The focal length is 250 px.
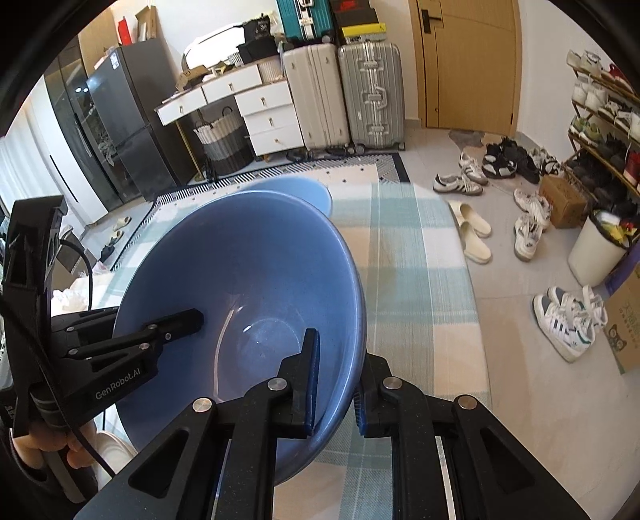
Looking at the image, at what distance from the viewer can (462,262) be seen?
30.5 centimetres

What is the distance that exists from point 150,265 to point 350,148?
5.388ft

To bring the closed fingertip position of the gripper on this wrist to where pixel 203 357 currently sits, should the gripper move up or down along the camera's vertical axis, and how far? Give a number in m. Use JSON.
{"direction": "down", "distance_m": 0.031}

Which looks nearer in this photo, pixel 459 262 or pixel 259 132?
pixel 459 262

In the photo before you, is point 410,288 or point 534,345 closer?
point 410,288

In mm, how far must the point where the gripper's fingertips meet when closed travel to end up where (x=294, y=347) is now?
56

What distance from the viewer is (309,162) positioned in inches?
61.19

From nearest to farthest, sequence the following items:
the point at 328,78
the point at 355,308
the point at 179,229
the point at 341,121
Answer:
the point at 355,308 → the point at 179,229 → the point at 328,78 → the point at 341,121

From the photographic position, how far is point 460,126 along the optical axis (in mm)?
1686

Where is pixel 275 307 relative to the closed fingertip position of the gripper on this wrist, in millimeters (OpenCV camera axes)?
(-45, -13, 60)

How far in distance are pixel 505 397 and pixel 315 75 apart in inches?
70.57

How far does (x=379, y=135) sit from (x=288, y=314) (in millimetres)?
1606

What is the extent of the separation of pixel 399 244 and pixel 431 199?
13.1 centimetres

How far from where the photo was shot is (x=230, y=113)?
4.728 ft

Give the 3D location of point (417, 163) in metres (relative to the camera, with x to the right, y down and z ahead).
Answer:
(0.539, -0.725, 1.370)

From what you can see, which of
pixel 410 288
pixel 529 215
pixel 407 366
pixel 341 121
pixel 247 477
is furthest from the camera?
pixel 341 121

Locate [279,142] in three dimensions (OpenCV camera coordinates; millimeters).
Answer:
(-374, -962, 1535)

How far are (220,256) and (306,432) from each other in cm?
16.0

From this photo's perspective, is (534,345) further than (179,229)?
Yes

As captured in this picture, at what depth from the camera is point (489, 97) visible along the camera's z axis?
1368 mm

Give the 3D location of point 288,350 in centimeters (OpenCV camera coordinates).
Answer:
(-3.2, 5.4, 17.5)

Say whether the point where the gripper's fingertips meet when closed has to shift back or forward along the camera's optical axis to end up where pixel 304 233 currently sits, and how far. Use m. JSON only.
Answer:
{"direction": "forward", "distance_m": 0.024}

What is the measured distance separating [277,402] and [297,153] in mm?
1824

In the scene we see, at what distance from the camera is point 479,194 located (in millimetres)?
1106

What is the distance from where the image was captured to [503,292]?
30.04 inches

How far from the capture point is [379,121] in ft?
4.350

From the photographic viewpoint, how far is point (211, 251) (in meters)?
0.181
